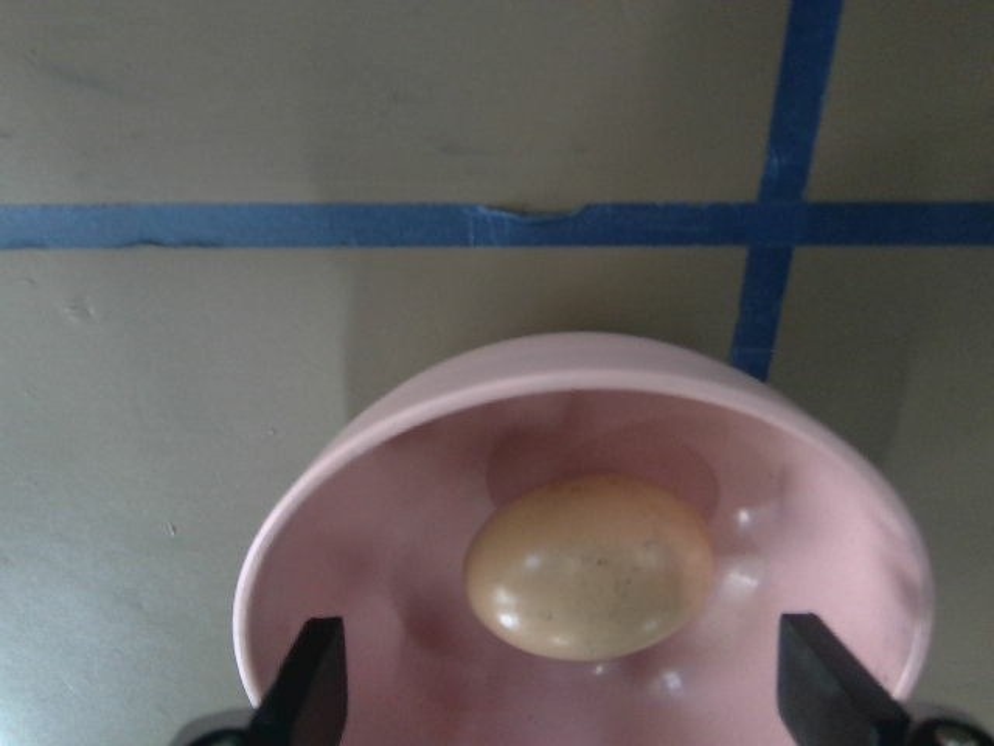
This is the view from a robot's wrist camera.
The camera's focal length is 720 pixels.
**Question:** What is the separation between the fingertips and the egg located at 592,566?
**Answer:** Roughly 1.7 centimetres

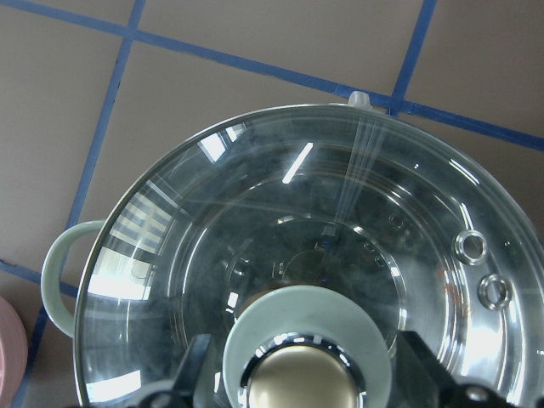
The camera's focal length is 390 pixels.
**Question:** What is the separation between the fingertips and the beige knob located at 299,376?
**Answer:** Roughly 2.2 centimetres

